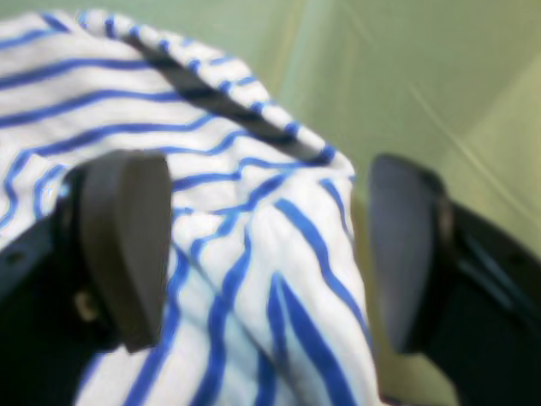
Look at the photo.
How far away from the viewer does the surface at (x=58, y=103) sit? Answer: About 9.2 in.
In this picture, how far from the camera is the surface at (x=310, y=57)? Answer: Roughly 10.1 in from the viewpoint.
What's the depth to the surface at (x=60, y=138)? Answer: It's 9.1 in away.
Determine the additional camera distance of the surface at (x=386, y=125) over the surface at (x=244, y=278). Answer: By about 2.5 in.
